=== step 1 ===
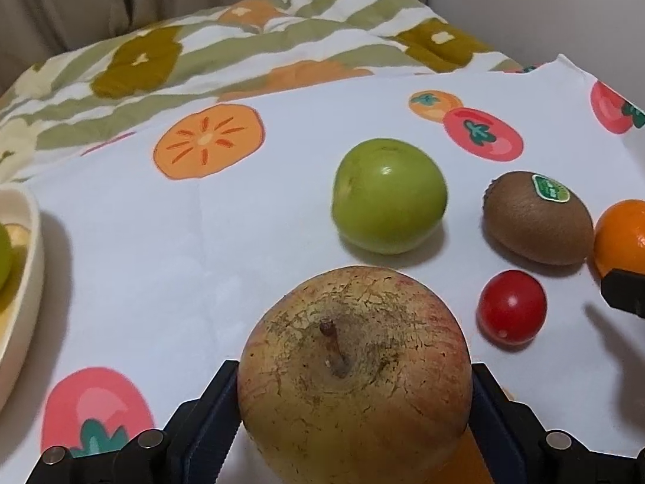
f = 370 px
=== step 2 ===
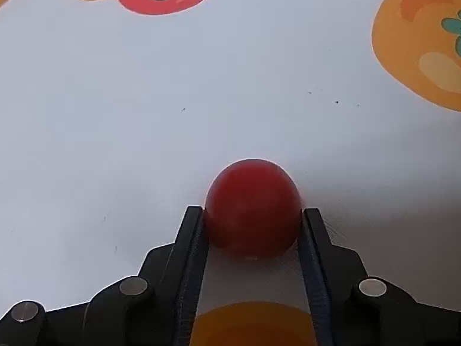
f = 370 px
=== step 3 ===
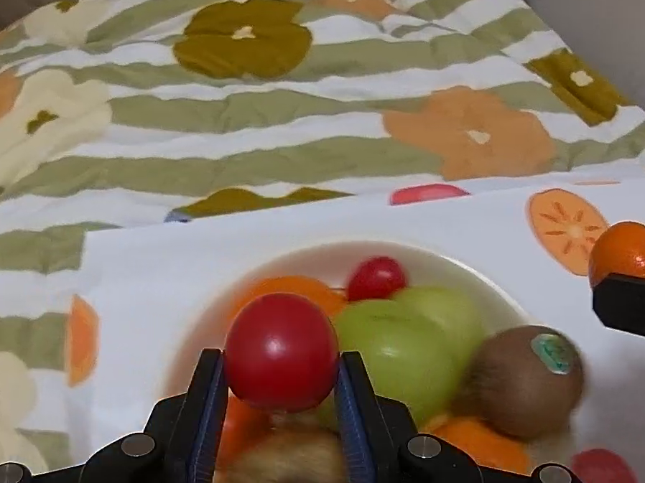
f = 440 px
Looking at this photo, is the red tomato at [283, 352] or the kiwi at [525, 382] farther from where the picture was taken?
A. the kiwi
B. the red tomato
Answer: A
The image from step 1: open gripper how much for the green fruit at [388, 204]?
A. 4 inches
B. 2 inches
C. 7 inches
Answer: B
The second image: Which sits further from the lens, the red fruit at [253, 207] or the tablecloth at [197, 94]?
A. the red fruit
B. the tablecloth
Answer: B
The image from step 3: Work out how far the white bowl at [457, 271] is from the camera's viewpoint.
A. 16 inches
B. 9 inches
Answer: B
